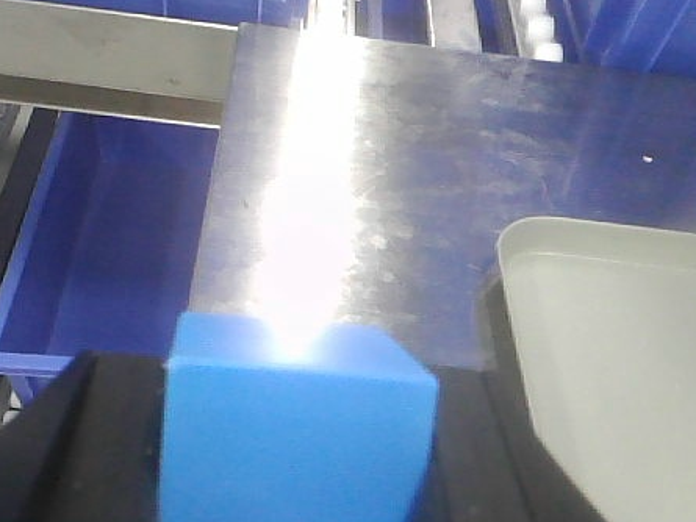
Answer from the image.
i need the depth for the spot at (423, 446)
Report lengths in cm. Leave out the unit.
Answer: 9.7
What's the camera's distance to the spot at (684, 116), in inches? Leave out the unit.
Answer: 20.6
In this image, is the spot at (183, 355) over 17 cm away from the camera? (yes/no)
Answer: no
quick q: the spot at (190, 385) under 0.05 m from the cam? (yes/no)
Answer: no
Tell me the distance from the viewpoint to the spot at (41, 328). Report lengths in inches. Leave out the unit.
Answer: 34.7
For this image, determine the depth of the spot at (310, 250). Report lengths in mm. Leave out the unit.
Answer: 376
